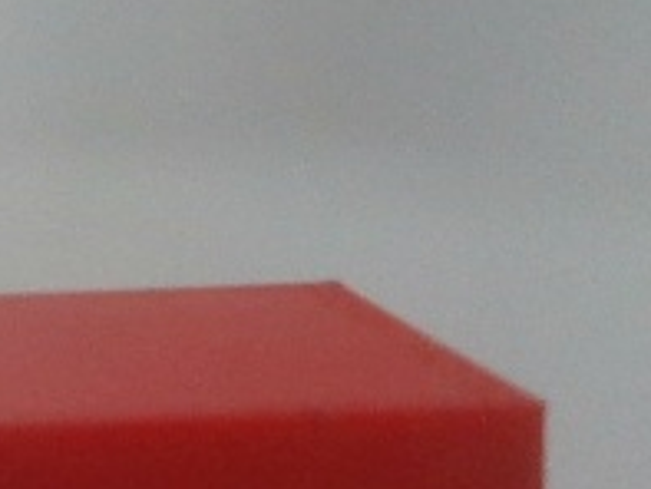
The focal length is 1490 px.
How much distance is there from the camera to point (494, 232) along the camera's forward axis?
23.0 centimetres

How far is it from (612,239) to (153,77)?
0.241 ft

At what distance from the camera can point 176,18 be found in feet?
0.70

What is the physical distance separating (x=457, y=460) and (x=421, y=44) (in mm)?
120

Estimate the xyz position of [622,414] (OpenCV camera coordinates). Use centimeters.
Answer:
(4.4, 2.6, 23.7)

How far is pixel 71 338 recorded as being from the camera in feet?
0.51

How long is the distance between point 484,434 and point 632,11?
13.3cm

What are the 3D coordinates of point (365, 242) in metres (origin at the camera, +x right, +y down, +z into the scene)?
(0.006, 0.000, 0.224)

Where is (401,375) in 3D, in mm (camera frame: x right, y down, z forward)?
(7, 13, 150)

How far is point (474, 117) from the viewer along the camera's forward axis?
22.7 cm

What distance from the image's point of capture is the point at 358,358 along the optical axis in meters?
0.16

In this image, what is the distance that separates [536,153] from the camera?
23.1 centimetres

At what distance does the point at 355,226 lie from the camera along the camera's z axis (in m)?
0.22

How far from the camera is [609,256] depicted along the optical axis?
23.5 centimetres

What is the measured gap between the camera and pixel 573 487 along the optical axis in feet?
0.77
